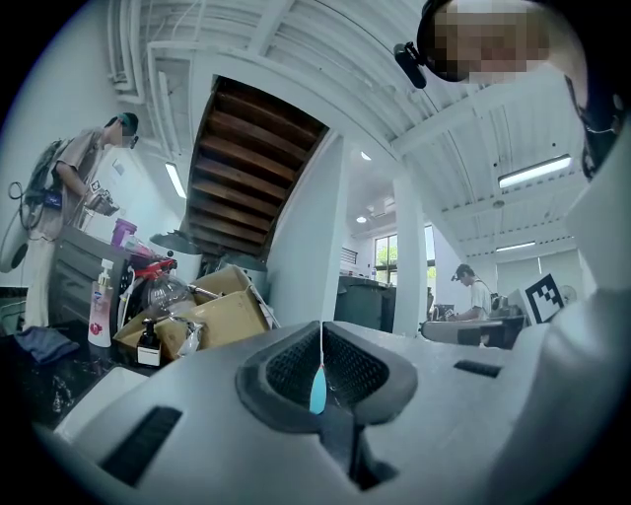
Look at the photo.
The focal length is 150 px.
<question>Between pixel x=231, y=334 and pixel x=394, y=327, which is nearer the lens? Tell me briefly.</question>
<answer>Pixel x=231, y=334, I think.</answer>
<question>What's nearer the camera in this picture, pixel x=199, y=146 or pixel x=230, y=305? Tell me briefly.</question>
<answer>Pixel x=230, y=305 is nearer the lens.</answer>
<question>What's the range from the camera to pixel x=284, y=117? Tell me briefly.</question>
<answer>The depth is 115.6 centimetres.</answer>
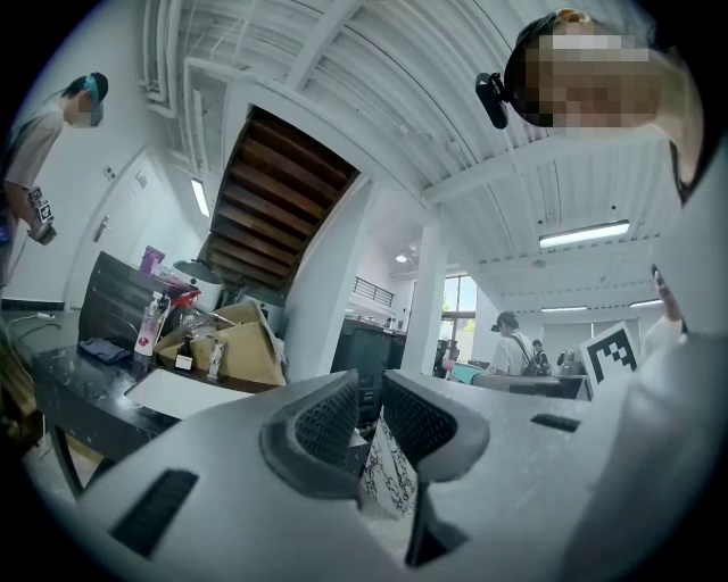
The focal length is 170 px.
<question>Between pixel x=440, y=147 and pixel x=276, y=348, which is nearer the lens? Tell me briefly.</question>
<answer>Pixel x=276, y=348, I think.</answer>
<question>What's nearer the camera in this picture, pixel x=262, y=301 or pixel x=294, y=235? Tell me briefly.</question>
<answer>Pixel x=262, y=301 is nearer the lens.</answer>
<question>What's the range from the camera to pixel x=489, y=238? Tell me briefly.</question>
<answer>The depth is 214.5 centimetres.</answer>
